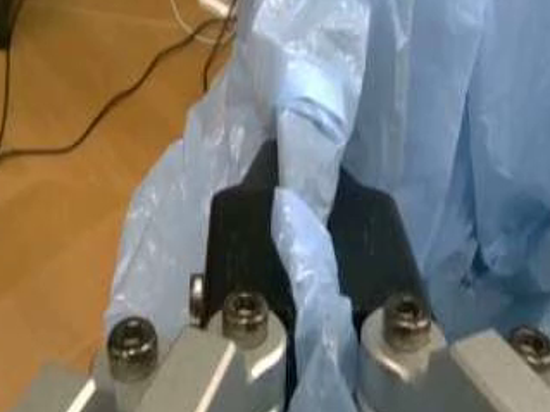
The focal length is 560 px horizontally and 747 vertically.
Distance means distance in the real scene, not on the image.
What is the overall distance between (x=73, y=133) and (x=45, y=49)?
204mm

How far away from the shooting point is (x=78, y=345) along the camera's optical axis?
0.889 m

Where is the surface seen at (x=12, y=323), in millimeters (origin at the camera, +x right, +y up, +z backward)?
(-423, -142, -887)

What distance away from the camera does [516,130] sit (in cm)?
15.6

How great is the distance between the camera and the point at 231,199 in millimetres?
111

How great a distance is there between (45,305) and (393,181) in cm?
87.6

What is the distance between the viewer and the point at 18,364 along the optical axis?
85.9cm

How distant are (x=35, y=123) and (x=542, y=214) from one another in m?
1.081

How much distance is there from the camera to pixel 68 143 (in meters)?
1.079

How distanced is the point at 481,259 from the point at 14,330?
86.5 cm

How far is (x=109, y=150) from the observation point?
108.9 cm

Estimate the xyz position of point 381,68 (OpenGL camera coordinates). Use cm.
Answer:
(2.6, 2.5, -13.4)

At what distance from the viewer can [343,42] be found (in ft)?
0.389

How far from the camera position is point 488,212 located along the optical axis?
170 mm

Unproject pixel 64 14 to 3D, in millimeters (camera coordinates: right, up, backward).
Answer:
(-485, 332, -1254)

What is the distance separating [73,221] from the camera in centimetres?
99.9
